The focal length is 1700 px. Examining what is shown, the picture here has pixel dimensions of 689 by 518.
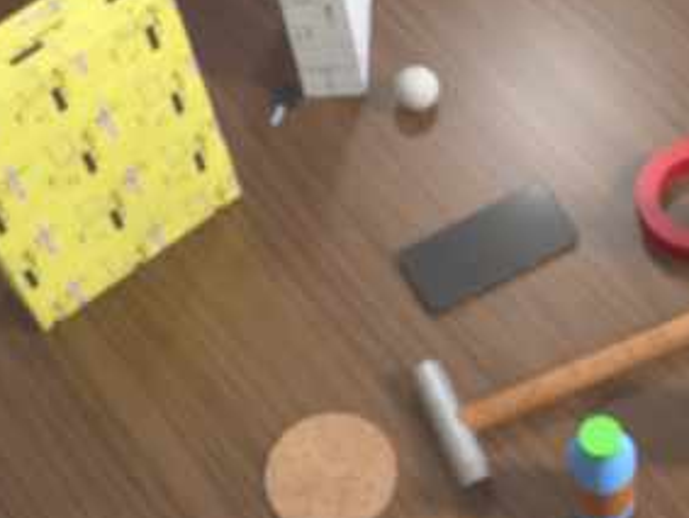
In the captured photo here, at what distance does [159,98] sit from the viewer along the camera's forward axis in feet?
4.416

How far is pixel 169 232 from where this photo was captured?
147.8 cm

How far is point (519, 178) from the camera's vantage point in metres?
1.474

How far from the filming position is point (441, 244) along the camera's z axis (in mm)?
1441

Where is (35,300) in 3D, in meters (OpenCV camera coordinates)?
(-0.257, 0.034, 1.424)

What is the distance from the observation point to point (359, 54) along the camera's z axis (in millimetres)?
1505

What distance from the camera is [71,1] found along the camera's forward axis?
4.185 feet

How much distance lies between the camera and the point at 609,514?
1.278 meters

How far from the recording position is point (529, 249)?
4.681ft

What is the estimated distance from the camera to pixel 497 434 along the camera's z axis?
1.354 metres
